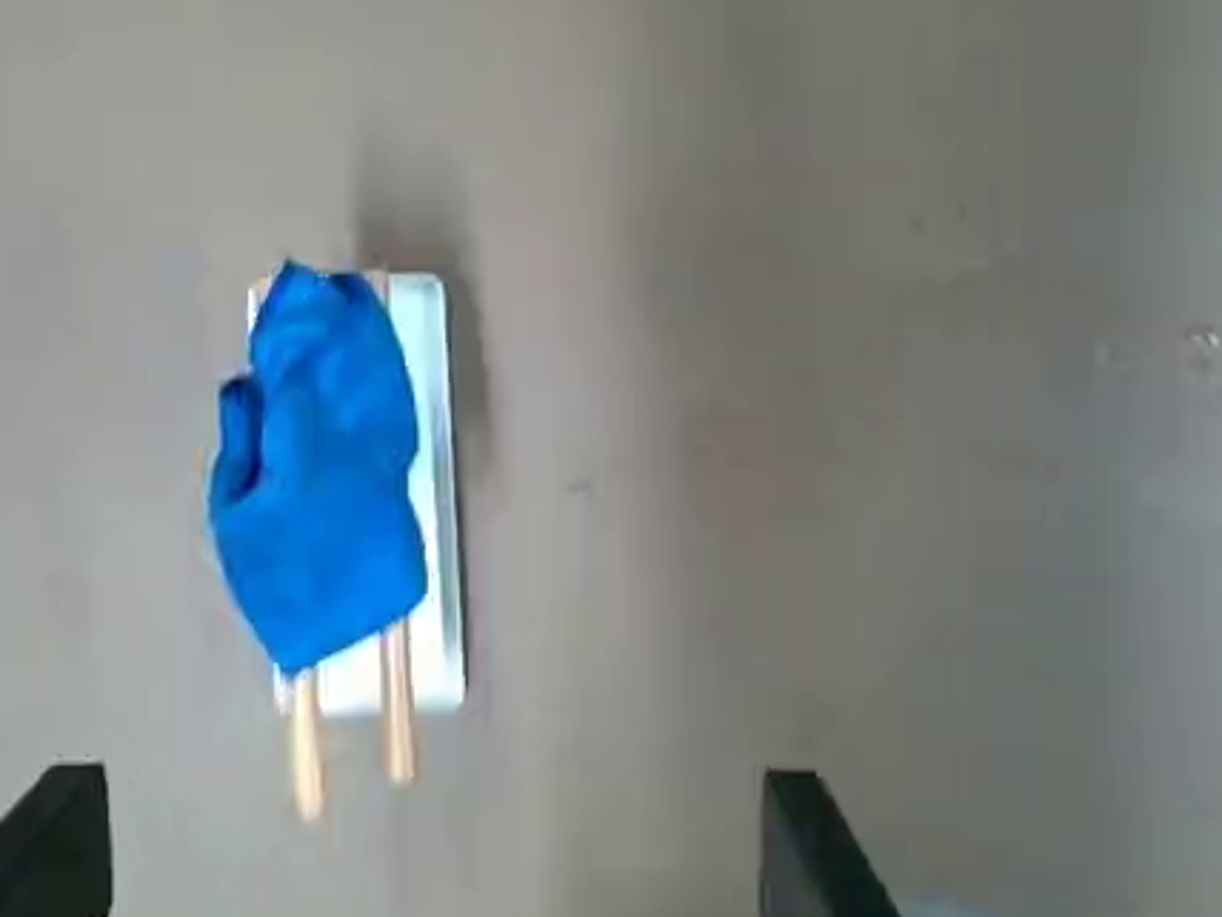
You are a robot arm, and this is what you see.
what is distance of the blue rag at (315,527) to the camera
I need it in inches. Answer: 17.5
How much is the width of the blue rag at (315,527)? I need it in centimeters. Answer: 8.2
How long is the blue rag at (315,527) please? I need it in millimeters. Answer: 163
